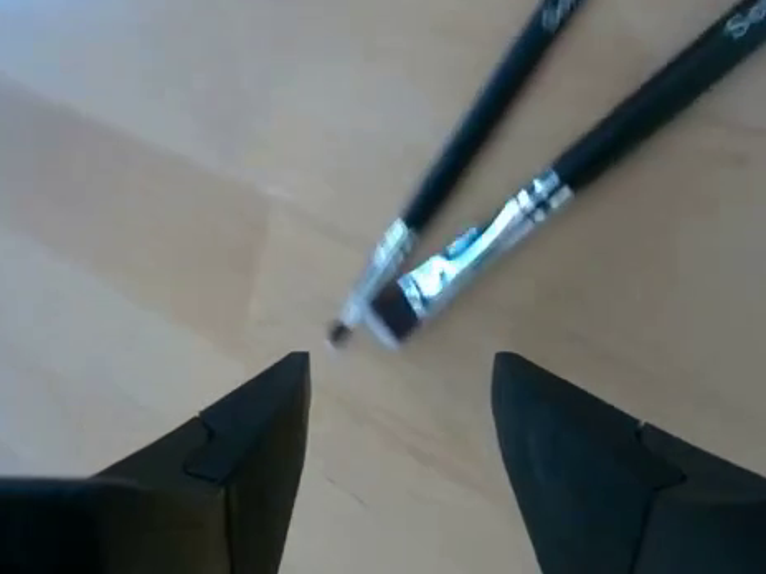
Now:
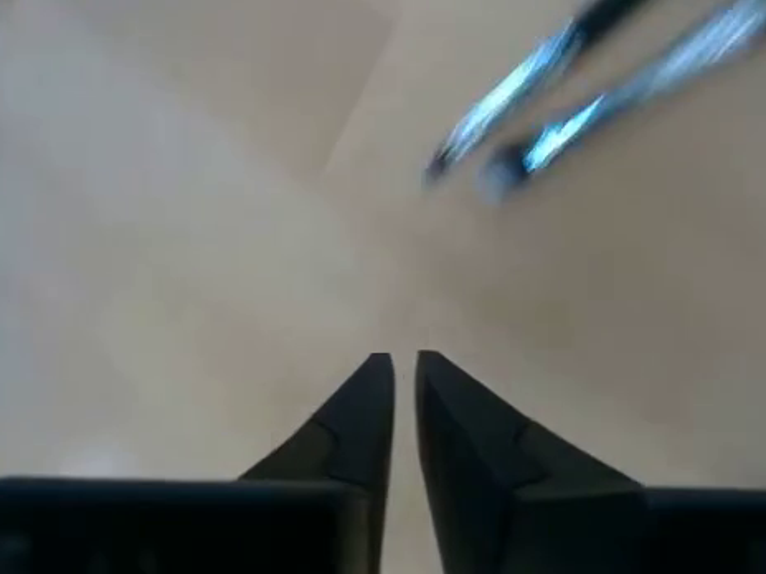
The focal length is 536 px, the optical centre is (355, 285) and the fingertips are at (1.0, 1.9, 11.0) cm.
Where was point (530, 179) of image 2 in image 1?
[416, 333]
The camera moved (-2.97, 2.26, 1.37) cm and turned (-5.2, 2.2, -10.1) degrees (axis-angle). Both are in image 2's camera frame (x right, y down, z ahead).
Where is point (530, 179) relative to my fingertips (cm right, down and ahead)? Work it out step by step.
In image 1: (416, 333)
Lens distortion: small
With the camera's turn undone = (416, 333) rotated by (5.2, -2.2, 10.1) degrees = (390, 292)
Disparity in x = 390 − 530 = -140 px
Pixels from centre = 390 − 355 = 35 px
Depth = (focal length × move right − pixels from centre × move ahead) ÷ disparity = (536 × (-2.97) − 35 × 1.37) ÷ (-140) = (-1591.92 − 47.95) ÷ (-140) = -1639.87 ÷ (-140) = 11.7 cm
Right of the camera = (x − centre x) × depth ÷ focal length = (530 − 355) × 11.7 ÷ 536 = 3.8 cm
Down from the camera = (y − centre y) × depth ÷ focal length = (179 − 285) × 11.7 ÷ 536 = -2.3 cm
Offset = (right, down, depth) − fingertips = (3.8, -2.3, 11.7) − (1.0, 1.9, 11.0) = (2.8, -4.2, 0.7) cm
Between the fingers? no
